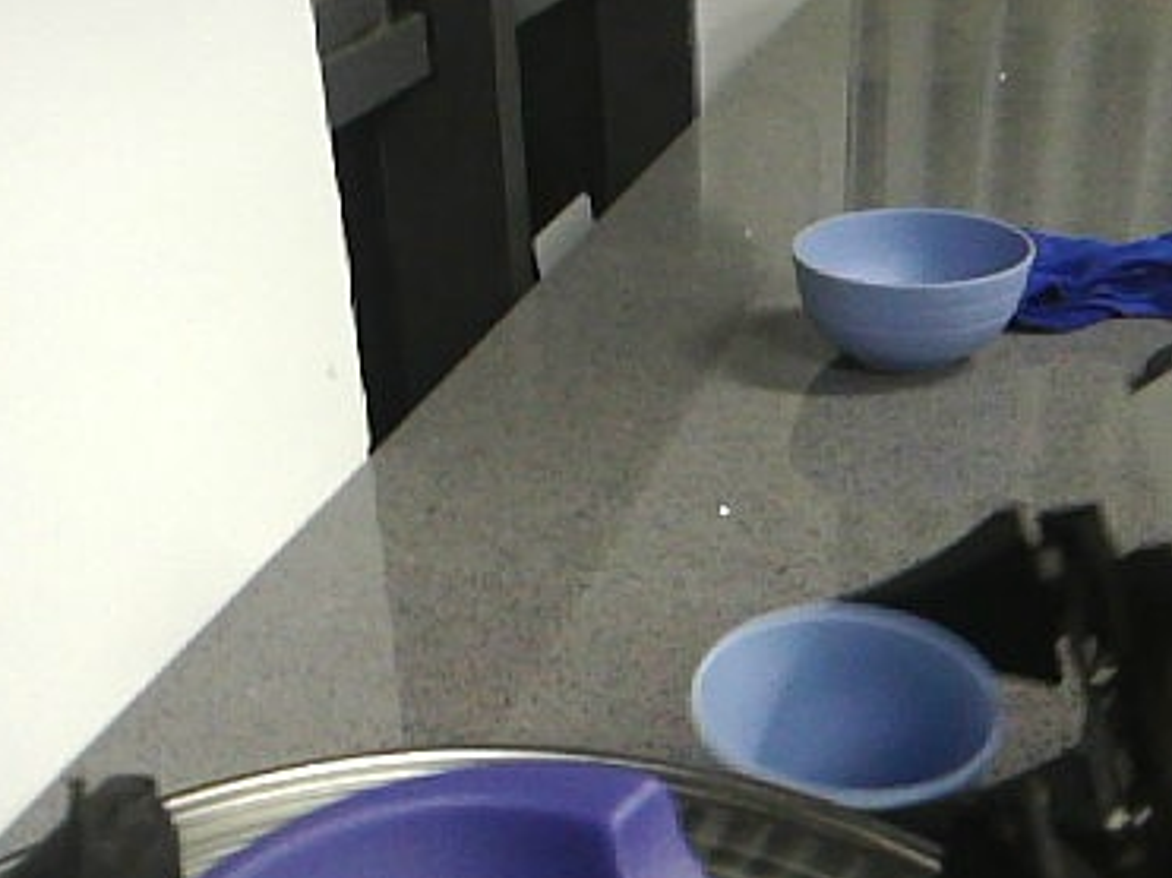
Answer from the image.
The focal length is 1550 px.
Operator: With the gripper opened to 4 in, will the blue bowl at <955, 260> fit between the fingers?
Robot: no
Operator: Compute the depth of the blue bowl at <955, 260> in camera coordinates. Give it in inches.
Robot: about 38.4 in
